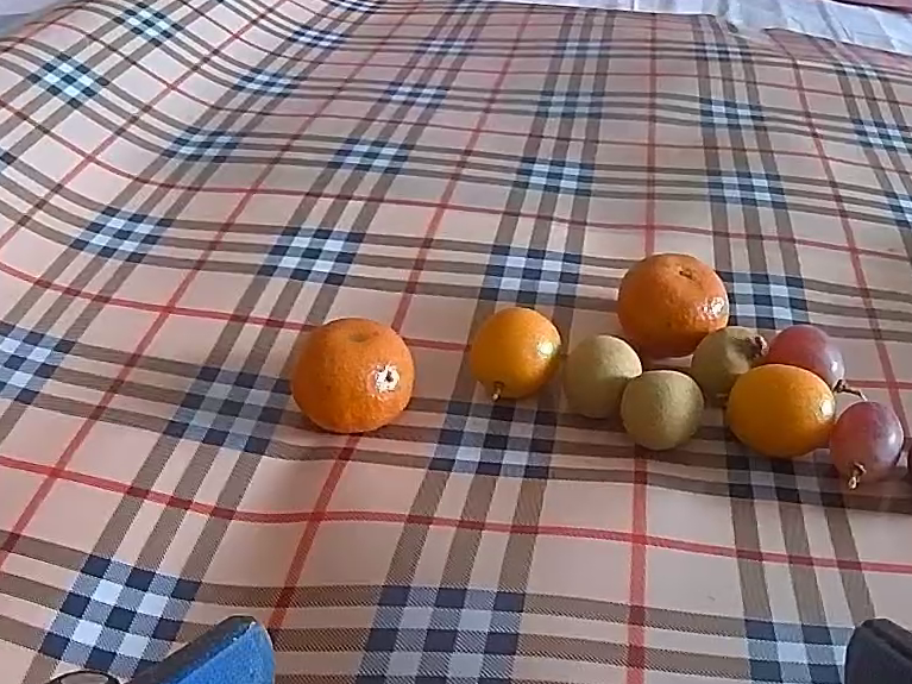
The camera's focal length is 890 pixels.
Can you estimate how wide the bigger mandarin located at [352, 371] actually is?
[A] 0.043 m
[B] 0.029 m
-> A
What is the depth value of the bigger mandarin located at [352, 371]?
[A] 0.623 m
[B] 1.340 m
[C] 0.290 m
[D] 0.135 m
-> C
